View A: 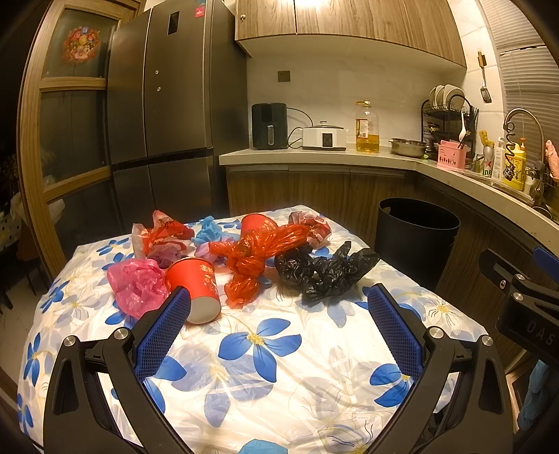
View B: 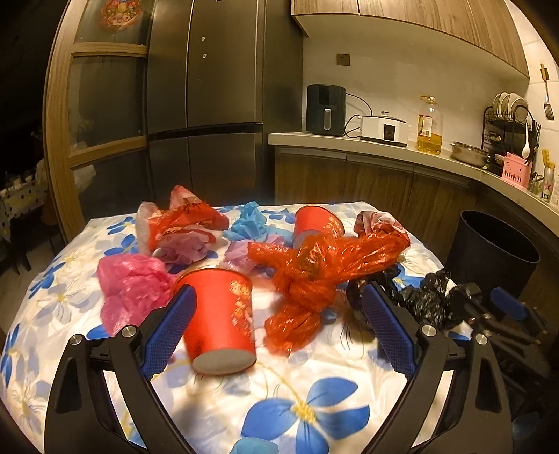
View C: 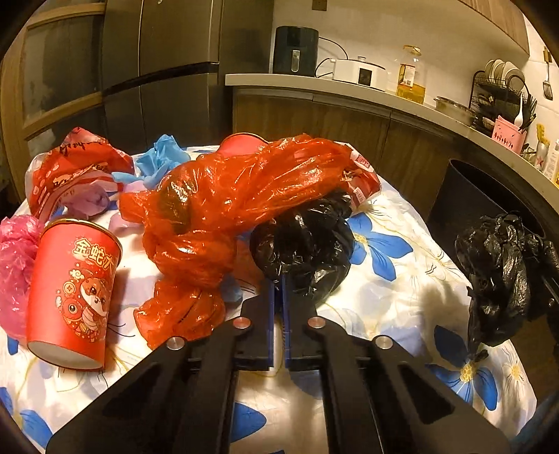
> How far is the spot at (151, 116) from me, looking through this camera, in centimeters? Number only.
71.2
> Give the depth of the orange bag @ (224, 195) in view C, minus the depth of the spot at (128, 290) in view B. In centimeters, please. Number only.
-5.6
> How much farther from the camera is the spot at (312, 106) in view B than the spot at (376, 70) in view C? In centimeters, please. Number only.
34.0
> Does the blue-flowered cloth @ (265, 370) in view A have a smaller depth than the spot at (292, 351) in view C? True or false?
False
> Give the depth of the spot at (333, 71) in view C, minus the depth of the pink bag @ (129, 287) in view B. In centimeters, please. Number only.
65.3
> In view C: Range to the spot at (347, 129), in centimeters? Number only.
71.5
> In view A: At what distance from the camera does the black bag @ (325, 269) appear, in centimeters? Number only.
30.8
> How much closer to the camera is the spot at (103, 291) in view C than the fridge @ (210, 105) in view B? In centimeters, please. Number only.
69.6
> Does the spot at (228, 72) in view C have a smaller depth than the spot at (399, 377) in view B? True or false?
False
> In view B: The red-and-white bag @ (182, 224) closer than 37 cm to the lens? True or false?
True
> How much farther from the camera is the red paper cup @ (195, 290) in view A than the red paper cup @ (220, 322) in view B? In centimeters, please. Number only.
10.2
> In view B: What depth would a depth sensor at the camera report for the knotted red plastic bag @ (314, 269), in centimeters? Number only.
18.2
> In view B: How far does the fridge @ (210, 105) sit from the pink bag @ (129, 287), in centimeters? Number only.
87.7
